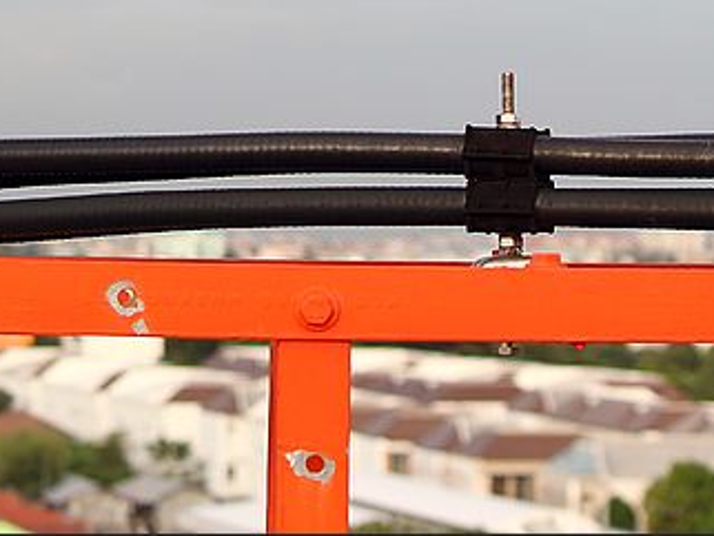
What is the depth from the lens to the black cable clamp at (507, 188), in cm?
364.5
